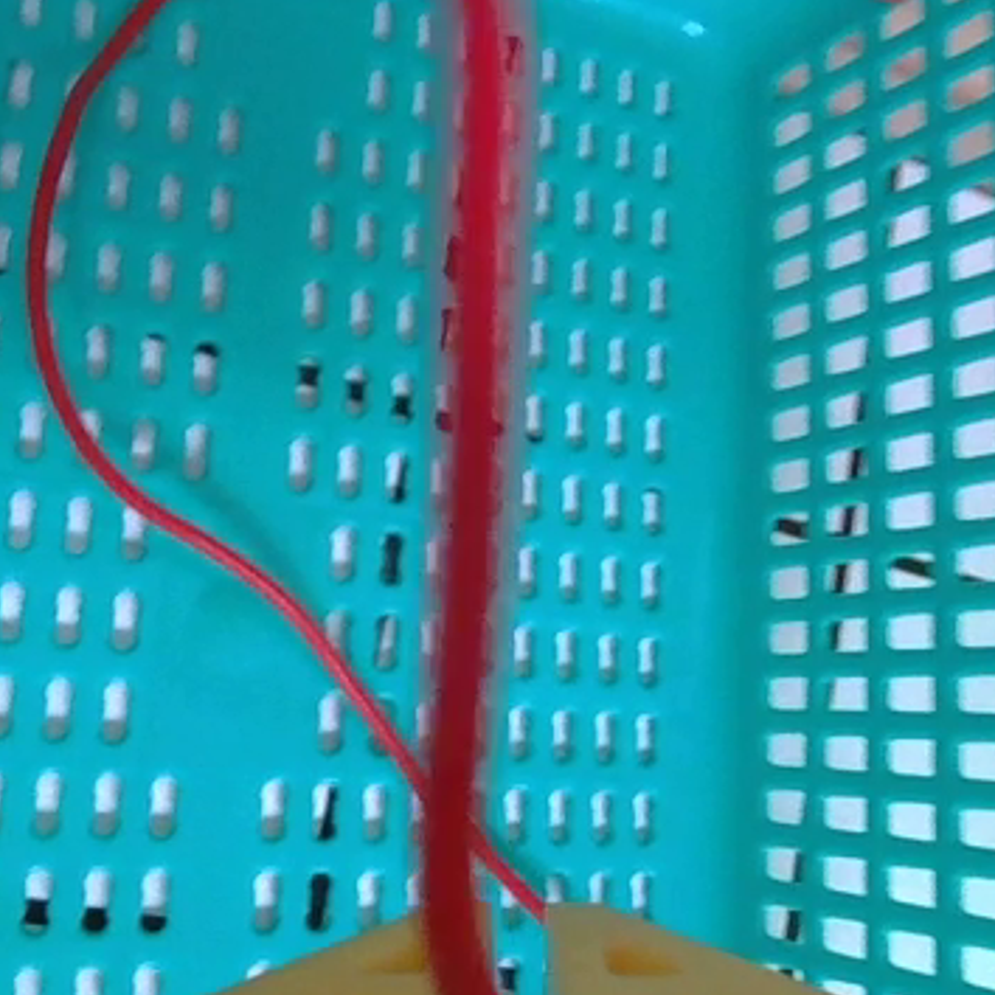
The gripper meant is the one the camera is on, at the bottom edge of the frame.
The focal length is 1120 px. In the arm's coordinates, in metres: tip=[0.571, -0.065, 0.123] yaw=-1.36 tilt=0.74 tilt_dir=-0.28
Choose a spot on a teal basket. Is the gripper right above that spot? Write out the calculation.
Teal basket: at (937, 681)
Going straight down, the gripper lands at: (272, 852)
Offset right in the picture ≈ 0.098 m
Offset up in the picture ≈ 0.027 m
Picture right, in the arm's axes = (cos(yaw), sin(yaw)) = (cos(-1.36), sin(-1.36)) = (0.209, -0.978)
Picture up, in the arm's axes = (-sin(yaw), cos(yaw)) = (0.978, 0.209)
Move = offset right × picture right + offset up × picture up = 0.098 × (0.209, -0.978) + 0.027 × (0.978, 0.209) = (0.047, -0.090) m
Target = tip + move = (0.571, -0.065) + (0.047, -0.090) = (0.618, -0.155) m
Distance to move = √(0.047² + (-0.090)²) = 0.102 m
Lined up (within 0.02 m)? 0.102 ≥ 0.02, so no
